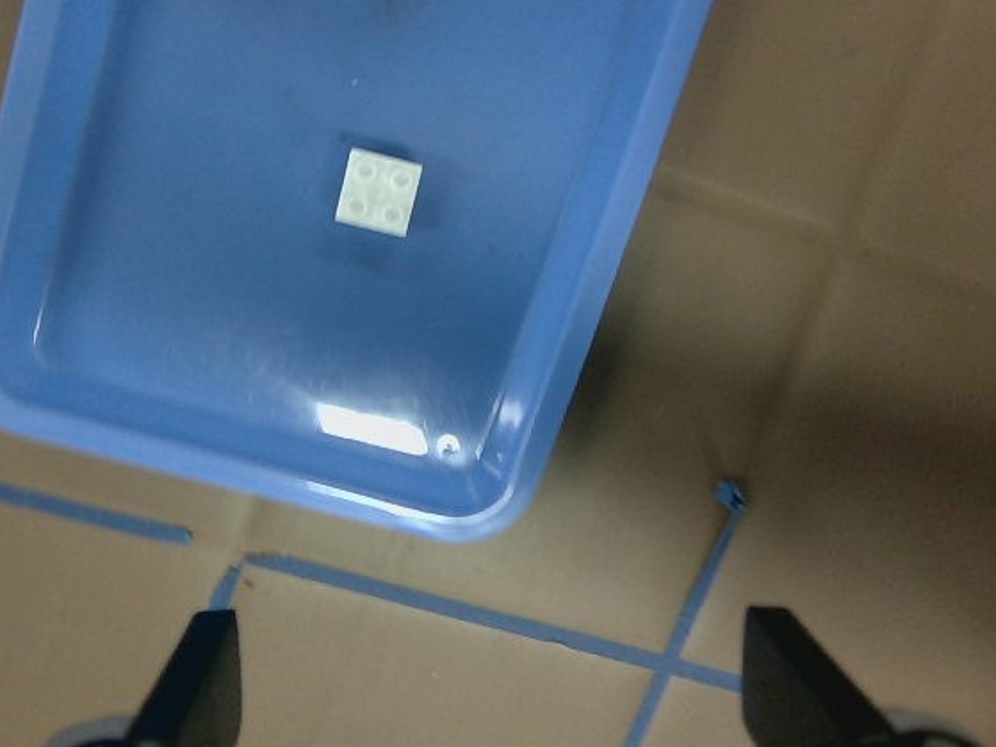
Quick one: gripper-relative move to the shallow blue plastic tray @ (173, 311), all three components?
Options: 14.5 centimeters to the left, 3.5 centimeters up and 26.9 centimeters forward | 14.5 centimeters to the right, 3.5 centimeters up and 26.9 centimeters forward | 14.5 centimeters to the left, 3.5 centimeters down and 26.9 centimeters forward | 14.5 centimeters to the right, 3.5 centimeters down and 26.9 centimeters forward
14.5 centimeters to the left, 3.5 centimeters up and 26.9 centimeters forward
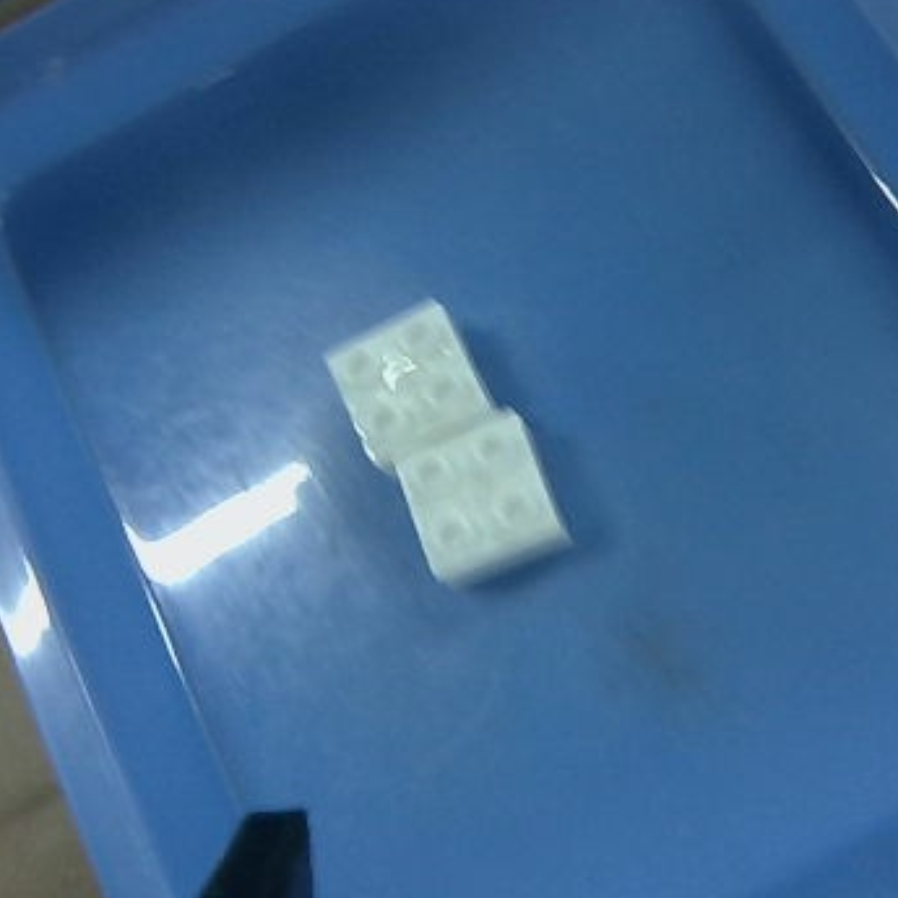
Quick one: gripper-relative move to the shallow blue plastic tray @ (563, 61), all three components?
Options: 1.8 centimeters to the left, 13.6 centimeters down and 19.1 centimeters forward | 1.8 centimeters to the left, 13.6 centimeters up and 19.1 centimeters forward
1.8 centimeters to the left, 13.6 centimeters up and 19.1 centimeters forward
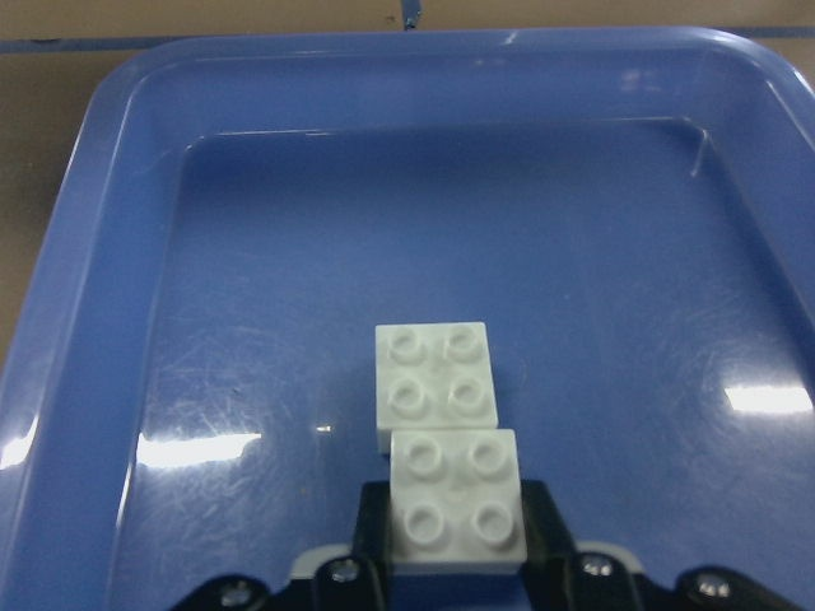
Quick one: gripper-relative move to the shallow blue plastic tray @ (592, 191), all three components?
Options: 5.9 centimeters to the left, 9.6 centimeters down and 7.9 centimeters forward | 5.9 centimeters to the right, 9.6 centimeters up and 7.9 centimeters forward | 5.9 centimeters to the right, 9.6 centimeters down and 7.9 centimeters forward | 5.9 centimeters to the left, 9.6 centimeters up and 7.9 centimeters forward
5.9 centimeters to the right, 9.6 centimeters up and 7.9 centimeters forward
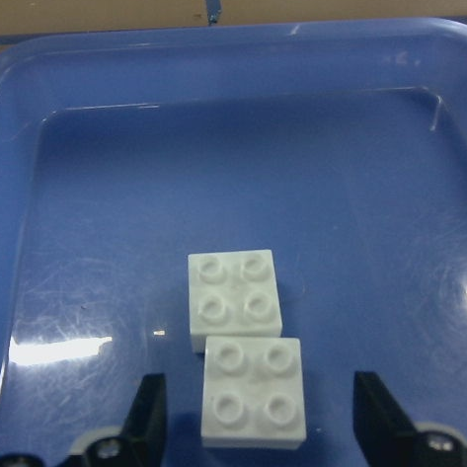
Quick one: gripper-relative move to the shallow blue plastic tray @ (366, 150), all three components?
Options: 5.9 centimeters to the left, 9.2 centimeters up and 8.0 centimeters forward | 5.9 centimeters to the right, 9.2 centimeters down and 8.0 centimeters forward | 5.9 centimeters to the left, 9.2 centimeters down and 8.0 centimeters forward | 5.9 centimeters to the right, 9.2 centimeters up and 8.0 centimeters forward
5.9 centimeters to the right, 9.2 centimeters up and 8.0 centimeters forward
